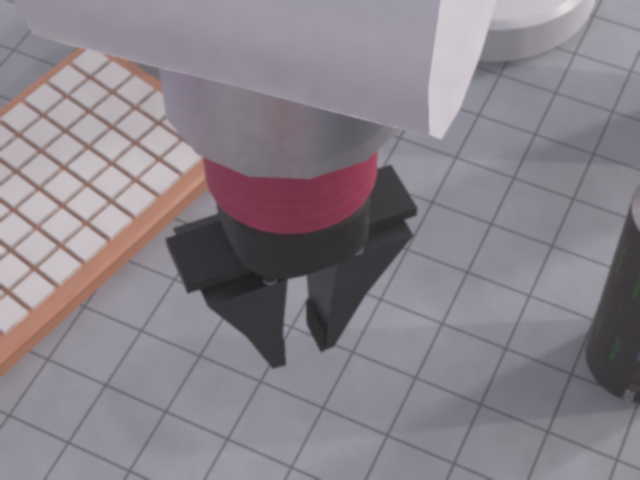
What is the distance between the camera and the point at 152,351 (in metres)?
0.622

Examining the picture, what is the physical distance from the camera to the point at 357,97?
11.95 inches

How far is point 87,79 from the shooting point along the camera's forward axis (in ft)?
2.341

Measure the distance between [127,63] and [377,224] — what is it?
1.066 feet

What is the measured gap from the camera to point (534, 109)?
71.0cm

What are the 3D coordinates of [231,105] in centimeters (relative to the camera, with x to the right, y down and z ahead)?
(-2.5, -3.8, 33.8)

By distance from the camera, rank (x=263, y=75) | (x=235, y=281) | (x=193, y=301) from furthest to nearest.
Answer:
(x=193, y=301) > (x=235, y=281) > (x=263, y=75)

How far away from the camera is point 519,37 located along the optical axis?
0.711 m

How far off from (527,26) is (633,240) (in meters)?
0.235

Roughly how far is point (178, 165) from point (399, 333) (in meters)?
0.158

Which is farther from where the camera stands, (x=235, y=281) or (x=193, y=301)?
(x=193, y=301)

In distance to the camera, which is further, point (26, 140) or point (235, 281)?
point (26, 140)

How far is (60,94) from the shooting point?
0.703 meters

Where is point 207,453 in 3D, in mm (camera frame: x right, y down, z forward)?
(-56, 105, 588)

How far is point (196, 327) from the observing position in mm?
630

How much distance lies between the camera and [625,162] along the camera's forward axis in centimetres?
68.5

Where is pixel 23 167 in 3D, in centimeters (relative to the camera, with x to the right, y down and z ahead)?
(-16.8, -4.1, 67.6)

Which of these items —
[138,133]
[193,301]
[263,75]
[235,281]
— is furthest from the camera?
[138,133]

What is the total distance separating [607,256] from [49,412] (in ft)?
1.007

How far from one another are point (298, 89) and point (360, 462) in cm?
31.2

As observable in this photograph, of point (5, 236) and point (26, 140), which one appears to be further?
point (26, 140)

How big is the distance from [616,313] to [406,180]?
0.172 meters

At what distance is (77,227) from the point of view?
25.52 inches
